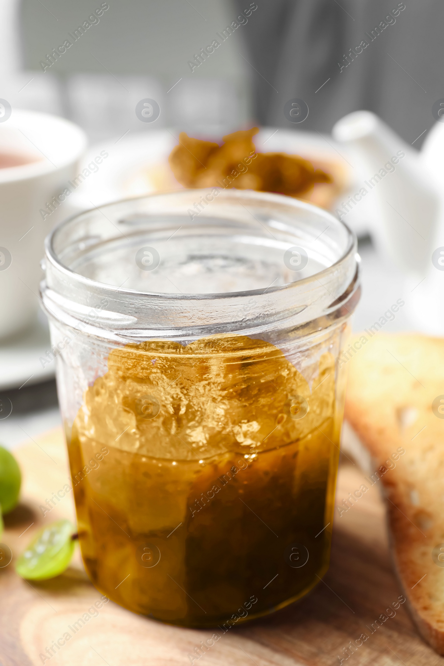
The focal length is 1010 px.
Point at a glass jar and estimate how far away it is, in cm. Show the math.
Pixel: (201, 395)
Edges: (197, 192), (204, 625)
Size in the image = sqrt((204 - 197)^2 + (625 - 192)^2) = 433 px
Physical size: about 11.3 cm
Depth = focal length * physical size / size in the image = 1010 * 11.3 / 433 = 26.4 cm
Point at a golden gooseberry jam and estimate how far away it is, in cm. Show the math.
Pixel: (206, 478)
Edges: (182, 624), (230, 334)
Size in the image = sqrt((230 - 182)^2 + (624 - 334)^2) = 294 px
Physical size: about 7.6 cm
Depth = focal length * physical size / size in the image = 1010 * 7.6 / 294 = 26.1 cm
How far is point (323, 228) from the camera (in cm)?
28.5
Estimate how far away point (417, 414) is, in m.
0.321
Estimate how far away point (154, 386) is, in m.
0.247
